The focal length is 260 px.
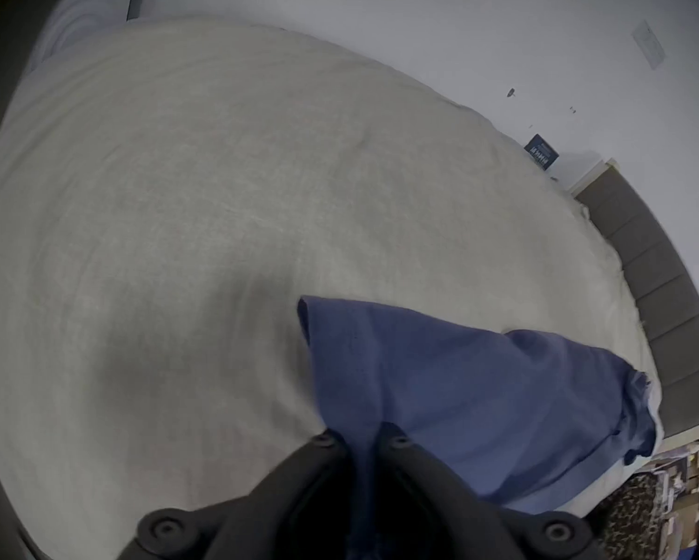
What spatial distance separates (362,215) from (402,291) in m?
0.063

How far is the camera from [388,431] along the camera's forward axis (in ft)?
0.295

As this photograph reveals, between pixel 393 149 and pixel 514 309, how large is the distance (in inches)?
8.21

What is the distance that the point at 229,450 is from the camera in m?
0.086

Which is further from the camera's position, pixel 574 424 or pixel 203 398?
pixel 574 424

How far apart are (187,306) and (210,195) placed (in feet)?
0.245

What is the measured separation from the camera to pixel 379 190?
21.3 cm

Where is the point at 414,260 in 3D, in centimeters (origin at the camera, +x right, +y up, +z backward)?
(4.7, 1.4, -18.7)

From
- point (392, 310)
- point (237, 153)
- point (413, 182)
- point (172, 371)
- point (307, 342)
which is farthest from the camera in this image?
point (413, 182)

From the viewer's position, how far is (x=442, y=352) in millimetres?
147

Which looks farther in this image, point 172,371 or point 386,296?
point 386,296

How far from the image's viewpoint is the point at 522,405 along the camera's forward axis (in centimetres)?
16.1

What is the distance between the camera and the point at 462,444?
0.132 metres

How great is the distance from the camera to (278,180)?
0.174 metres

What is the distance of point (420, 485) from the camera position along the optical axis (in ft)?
0.185

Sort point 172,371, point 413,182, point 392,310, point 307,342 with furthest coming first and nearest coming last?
point 413,182, point 392,310, point 307,342, point 172,371

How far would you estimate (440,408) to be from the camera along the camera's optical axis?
0.133 metres

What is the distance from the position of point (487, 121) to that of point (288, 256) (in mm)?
1069

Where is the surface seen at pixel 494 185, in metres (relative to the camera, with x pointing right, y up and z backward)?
(0.229, 0.159, -0.367)

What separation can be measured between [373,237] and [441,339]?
82 millimetres

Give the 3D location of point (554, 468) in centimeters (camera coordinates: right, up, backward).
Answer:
(17.8, -16.0, -14.0)

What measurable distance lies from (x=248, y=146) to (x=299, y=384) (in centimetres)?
17.6
